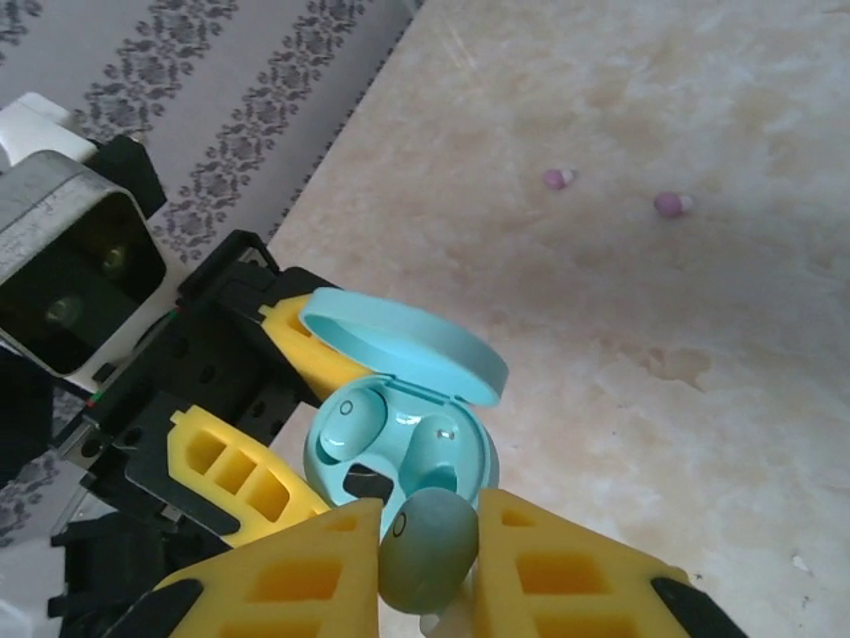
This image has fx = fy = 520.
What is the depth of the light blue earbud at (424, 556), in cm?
7.7
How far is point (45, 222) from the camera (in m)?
0.11
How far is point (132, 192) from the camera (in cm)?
14.2
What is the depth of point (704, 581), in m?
0.30
